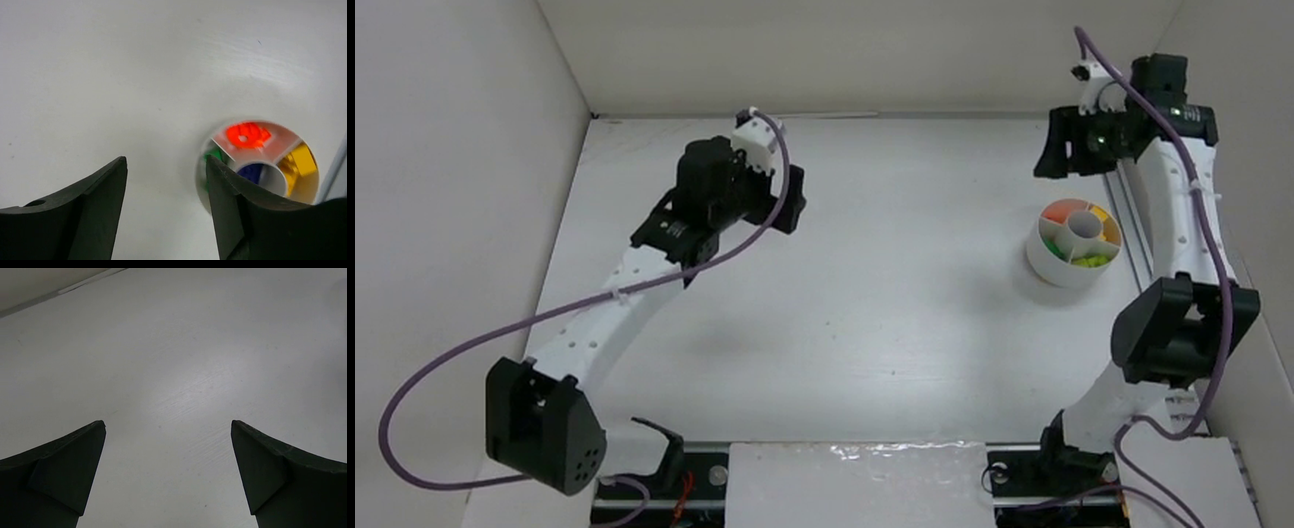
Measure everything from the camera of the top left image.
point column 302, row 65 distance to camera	33 cm
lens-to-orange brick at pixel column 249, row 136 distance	32 cm
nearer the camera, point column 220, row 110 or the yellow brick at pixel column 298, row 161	The yellow brick at pixel column 298, row 161
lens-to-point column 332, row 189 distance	36 cm
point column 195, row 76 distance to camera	36 cm
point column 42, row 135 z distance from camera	43 cm
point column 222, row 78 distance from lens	35 cm
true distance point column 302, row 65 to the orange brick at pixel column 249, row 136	13 cm
